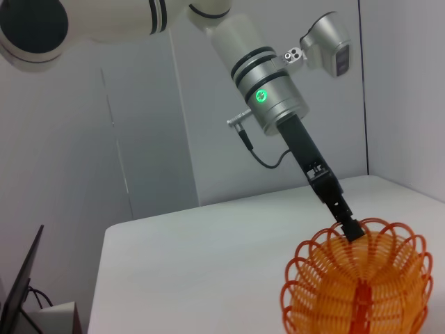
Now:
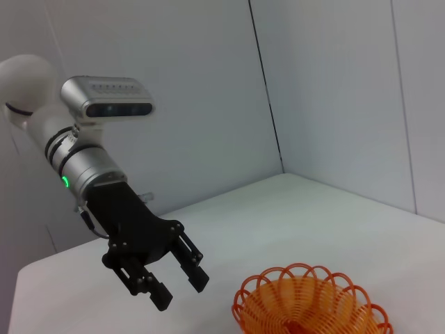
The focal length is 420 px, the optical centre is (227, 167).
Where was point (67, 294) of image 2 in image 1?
[151, 255]
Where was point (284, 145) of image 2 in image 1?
[373, 146]
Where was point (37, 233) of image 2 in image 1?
[120, 200]
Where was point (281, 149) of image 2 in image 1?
[369, 150]
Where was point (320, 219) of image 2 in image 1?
[407, 224]
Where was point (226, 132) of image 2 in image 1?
[314, 125]
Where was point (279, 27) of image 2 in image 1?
[387, 23]
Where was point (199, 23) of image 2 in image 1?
[304, 13]
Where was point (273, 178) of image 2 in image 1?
[356, 178]
